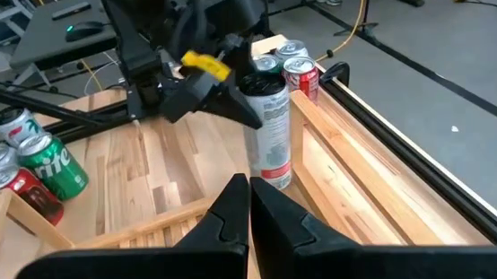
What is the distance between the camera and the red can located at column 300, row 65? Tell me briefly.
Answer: It's 19.9 inches away.
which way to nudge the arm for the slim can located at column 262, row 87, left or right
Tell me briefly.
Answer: Looks like right.
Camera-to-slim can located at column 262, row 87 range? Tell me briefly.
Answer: 12.7 inches.
